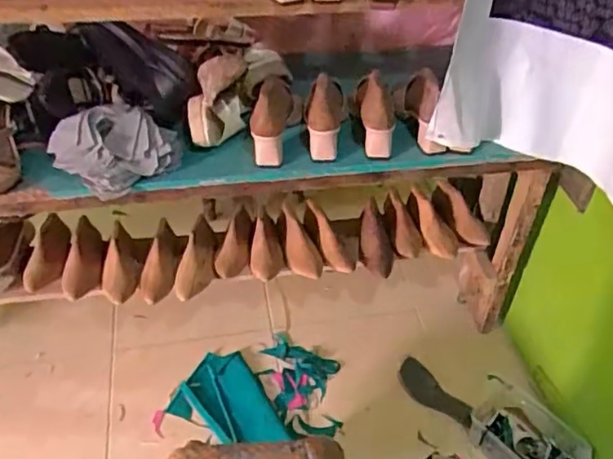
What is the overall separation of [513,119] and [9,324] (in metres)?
1.357

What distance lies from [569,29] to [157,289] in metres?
1.000

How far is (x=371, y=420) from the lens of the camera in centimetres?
142.0

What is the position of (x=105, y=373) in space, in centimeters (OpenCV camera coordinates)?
(-50.7, 37.3, 156.8)

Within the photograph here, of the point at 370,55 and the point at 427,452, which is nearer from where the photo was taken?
the point at 427,452

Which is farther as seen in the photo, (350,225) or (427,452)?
(350,225)

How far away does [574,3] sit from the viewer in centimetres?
107.0

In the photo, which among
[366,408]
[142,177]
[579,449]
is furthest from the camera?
[366,408]

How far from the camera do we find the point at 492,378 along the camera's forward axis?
150.7 centimetres

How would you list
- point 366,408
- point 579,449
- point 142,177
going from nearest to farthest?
point 142,177, point 579,449, point 366,408

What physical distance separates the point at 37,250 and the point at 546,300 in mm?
1258

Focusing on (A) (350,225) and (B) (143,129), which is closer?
(B) (143,129)

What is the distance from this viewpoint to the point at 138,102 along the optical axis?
117.2 centimetres

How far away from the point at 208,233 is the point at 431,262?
692mm

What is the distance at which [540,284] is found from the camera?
1.445 meters

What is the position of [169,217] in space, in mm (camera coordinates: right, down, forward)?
(-328, -24, 1520)

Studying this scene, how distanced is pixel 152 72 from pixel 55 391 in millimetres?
869

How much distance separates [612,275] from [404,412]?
58.1 cm

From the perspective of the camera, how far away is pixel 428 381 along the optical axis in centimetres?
150.2

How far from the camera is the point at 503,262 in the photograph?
1.487 m

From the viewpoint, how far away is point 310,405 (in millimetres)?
1457

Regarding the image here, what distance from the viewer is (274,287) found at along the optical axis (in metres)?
1.747

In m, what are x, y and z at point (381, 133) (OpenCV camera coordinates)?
(0.139, -0.172, 1.105)
